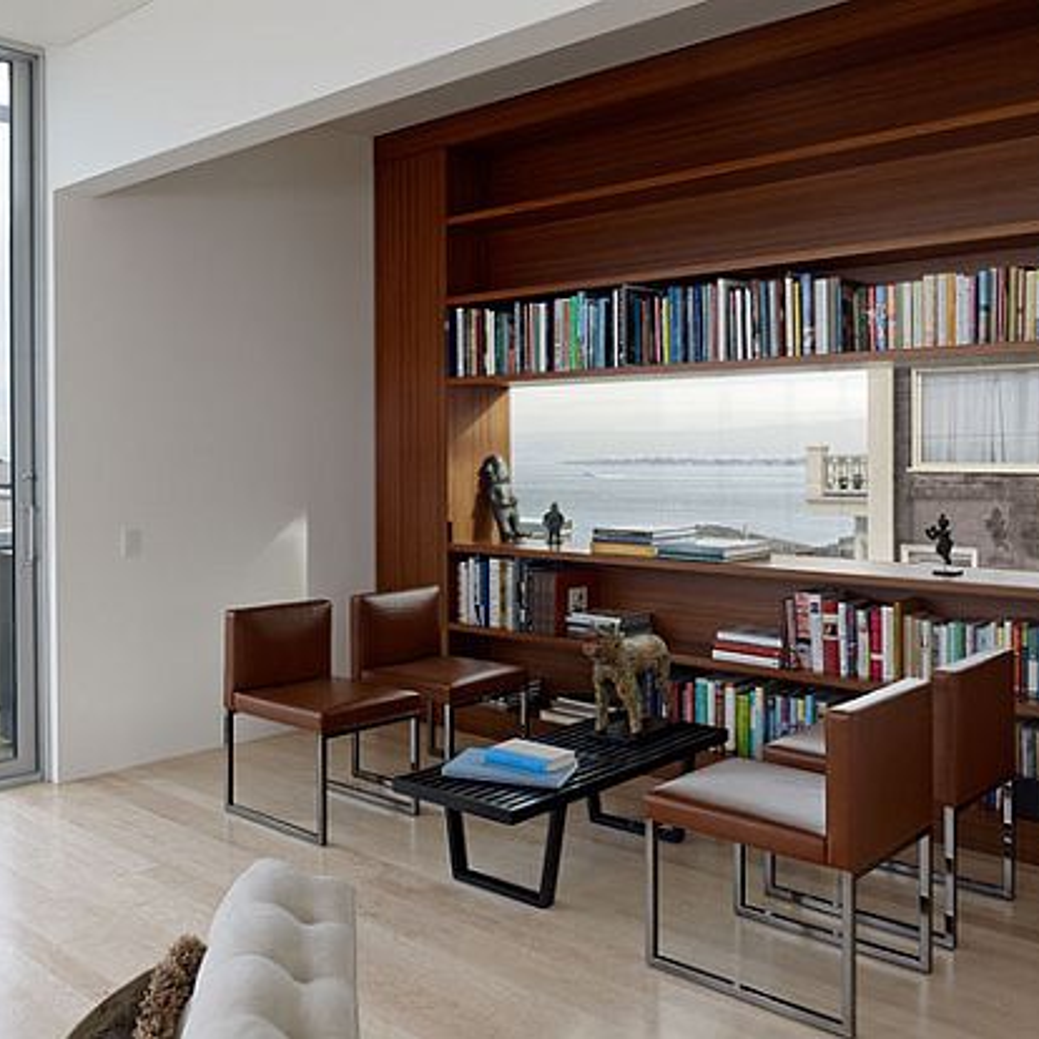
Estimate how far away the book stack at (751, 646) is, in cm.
452.3
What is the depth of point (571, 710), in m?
5.09
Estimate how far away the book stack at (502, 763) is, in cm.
357.9
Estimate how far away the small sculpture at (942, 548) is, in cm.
405.1
